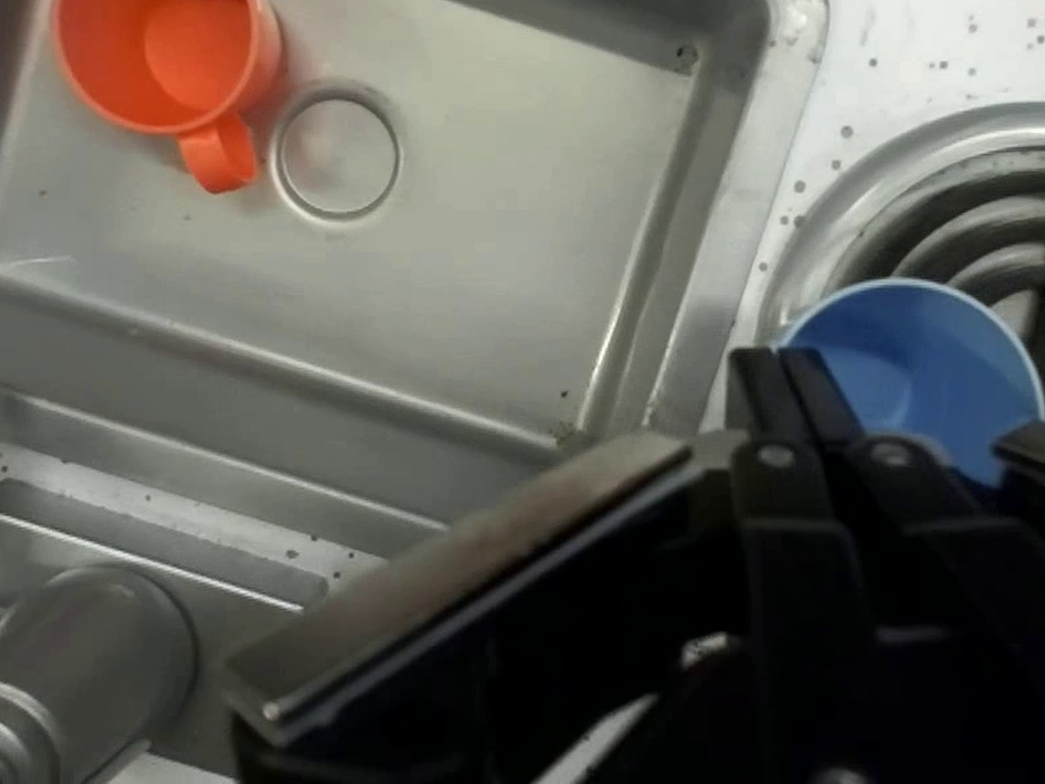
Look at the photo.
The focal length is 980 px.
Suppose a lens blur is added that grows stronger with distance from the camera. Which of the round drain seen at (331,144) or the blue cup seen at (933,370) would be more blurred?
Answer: The round drain.
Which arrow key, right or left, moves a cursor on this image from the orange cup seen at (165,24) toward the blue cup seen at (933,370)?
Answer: Right.
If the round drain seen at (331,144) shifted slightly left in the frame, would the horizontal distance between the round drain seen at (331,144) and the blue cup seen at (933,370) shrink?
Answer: No.
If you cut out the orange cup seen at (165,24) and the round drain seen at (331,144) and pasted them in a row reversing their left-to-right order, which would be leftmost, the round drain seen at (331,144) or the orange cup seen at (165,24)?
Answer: The round drain.
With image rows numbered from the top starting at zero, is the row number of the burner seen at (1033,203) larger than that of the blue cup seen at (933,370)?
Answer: No.
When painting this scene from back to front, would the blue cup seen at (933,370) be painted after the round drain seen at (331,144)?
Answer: Yes.
